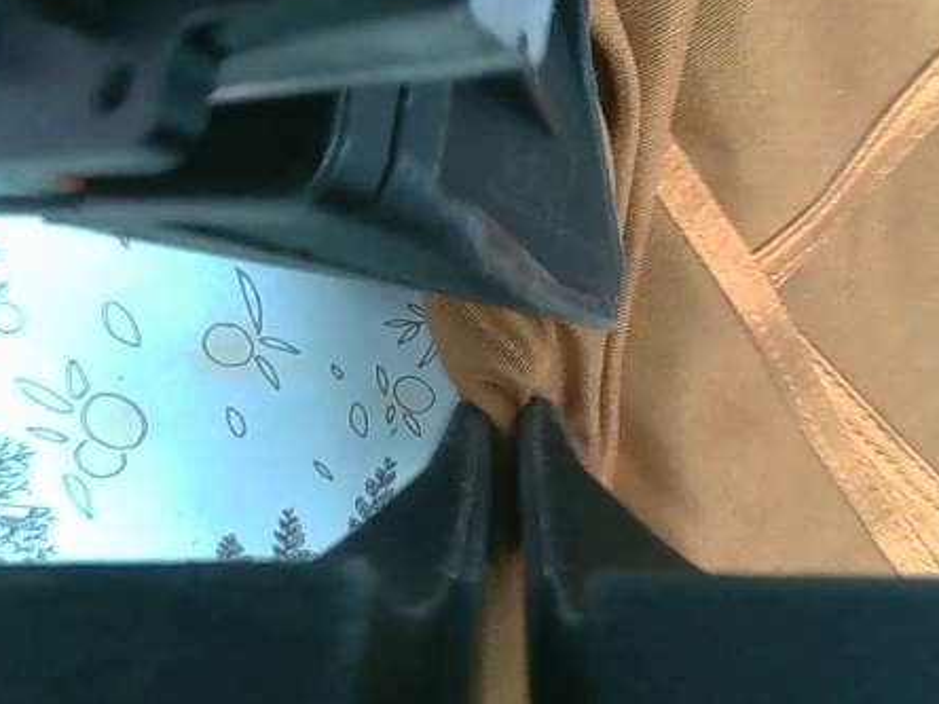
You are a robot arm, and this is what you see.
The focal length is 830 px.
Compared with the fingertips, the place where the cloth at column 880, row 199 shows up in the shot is higher.
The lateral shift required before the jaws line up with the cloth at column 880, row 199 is 7.2 centimetres to the right.
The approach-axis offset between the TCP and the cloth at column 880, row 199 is 3.9 centimetres.
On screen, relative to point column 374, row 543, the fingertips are higher.
